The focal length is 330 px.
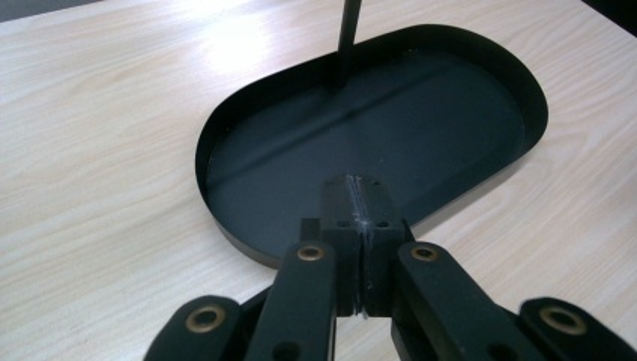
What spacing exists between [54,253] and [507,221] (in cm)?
31.5

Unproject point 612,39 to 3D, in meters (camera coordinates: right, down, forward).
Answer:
(0.342, -0.162, 0.375)

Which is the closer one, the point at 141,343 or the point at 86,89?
the point at 141,343

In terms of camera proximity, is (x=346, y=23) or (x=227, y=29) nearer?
(x=346, y=23)

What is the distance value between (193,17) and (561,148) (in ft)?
1.208

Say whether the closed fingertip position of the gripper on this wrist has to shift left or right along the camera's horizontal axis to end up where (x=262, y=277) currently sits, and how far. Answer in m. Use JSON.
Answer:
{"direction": "left", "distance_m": 0.046}

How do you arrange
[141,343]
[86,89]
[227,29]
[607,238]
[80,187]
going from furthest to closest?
[227,29] → [86,89] → [607,238] → [80,187] → [141,343]

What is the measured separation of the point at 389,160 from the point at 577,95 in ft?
0.734

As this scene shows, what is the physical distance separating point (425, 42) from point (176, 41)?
0.787 ft

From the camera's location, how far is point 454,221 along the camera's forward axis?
0.242 m

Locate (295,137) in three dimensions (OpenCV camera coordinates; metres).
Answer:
(-0.017, -0.034, 0.261)

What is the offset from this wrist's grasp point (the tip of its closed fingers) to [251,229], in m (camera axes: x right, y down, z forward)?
(-0.055, 0.027, 0.110)

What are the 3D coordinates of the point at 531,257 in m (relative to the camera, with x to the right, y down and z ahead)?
(0.155, 0.057, 0.234)

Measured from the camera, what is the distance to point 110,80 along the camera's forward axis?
0.276m

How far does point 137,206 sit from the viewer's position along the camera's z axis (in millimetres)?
225

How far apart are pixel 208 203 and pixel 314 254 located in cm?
16.6

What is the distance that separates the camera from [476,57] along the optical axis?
316 mm

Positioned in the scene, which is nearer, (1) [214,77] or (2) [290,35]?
(1) [214,77]

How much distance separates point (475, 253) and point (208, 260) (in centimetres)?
18.6

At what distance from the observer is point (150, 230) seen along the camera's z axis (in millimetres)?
218

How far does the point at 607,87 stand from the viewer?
333 millimetres

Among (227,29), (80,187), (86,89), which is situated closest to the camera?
(80,187)

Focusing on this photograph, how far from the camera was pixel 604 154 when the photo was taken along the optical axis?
28.9cm

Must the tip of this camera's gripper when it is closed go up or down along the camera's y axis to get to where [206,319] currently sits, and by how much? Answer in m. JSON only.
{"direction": "down", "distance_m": 0.018}

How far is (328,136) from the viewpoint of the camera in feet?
0.870

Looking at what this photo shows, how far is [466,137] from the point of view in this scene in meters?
0.279

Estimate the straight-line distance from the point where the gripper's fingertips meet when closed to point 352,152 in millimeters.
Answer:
151
